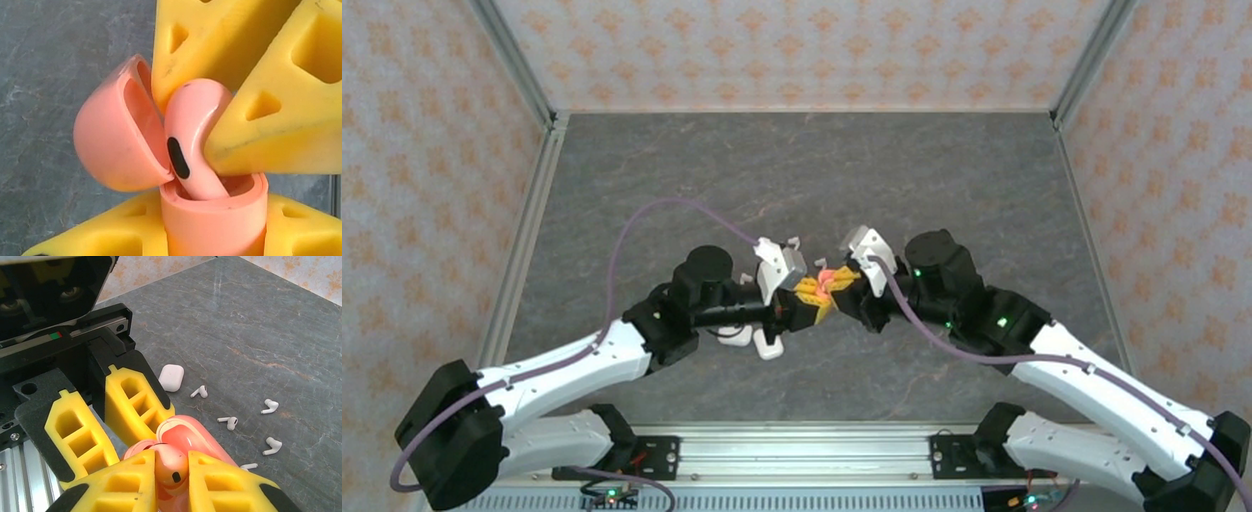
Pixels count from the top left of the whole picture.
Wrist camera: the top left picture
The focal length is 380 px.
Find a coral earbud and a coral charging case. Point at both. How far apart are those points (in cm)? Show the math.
Coral earbud: at (196, 117), depth ≈ 7.0 cm
Coral charging case: at (212, 252), depth ≈ 6.7 cm
Gap across the image ≈ 2.4 cm
Depth gap = 7.0 - 6.7 = 0.3 cm
Distance = √(gap across the image² + depth gap²) = √(2.4² + 0.3²) = 2.4 cm
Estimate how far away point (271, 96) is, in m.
0.067
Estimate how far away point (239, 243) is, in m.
0.067
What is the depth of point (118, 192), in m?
0.325
